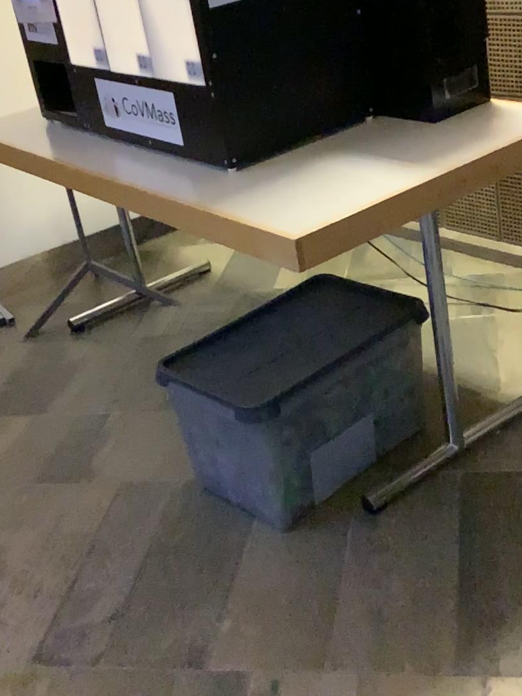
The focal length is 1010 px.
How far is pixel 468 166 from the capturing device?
205 centimetres

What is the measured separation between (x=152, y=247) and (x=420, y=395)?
5.15ft

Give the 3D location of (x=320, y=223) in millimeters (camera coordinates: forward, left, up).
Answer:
(1868, -110, 231)

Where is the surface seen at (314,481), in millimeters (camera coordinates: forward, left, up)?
(2328, -123, -301)

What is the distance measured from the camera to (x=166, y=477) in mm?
2544

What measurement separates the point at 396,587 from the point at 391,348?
56 centimetres

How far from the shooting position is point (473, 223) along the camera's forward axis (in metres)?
3.40

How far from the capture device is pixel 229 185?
2.14m

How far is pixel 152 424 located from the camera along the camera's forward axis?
9.11ft

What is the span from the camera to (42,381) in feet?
10.2

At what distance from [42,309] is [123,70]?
137 cm

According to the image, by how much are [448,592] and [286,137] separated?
3.39 feet

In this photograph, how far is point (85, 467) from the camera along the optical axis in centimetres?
264

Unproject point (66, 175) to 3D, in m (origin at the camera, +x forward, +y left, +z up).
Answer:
(2.50, 0.48, 0.43)

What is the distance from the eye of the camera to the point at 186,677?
1.95 m

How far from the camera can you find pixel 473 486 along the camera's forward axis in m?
2.31
